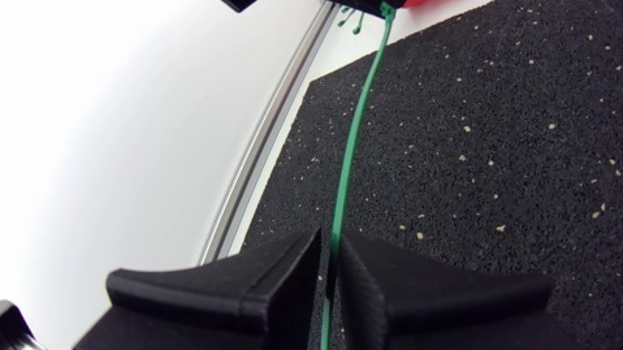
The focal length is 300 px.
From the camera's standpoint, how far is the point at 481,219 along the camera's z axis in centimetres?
16.8

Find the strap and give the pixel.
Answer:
(353, 138)

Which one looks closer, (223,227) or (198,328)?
(198,328)

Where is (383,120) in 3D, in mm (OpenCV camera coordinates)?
(76, -58, 302)

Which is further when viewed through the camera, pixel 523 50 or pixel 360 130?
pixel 360 130

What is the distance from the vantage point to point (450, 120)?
0.744 ft

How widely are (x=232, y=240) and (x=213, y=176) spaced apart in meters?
0.130

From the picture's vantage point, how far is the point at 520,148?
16.2 cm

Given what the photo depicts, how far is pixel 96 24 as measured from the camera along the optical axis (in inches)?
16.31

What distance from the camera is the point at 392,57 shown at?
345 millimetres

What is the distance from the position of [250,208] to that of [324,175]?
221 mm

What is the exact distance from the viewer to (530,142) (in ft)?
0.516

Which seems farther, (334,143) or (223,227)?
(223,227)

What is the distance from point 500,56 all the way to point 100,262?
25.41 inches

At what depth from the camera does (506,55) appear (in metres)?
0.198

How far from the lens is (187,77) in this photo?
530 mm

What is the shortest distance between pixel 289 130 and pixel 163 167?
0.810 feet

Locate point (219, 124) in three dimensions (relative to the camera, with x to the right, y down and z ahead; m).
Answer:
(-0.186, -0.099, 0.565)
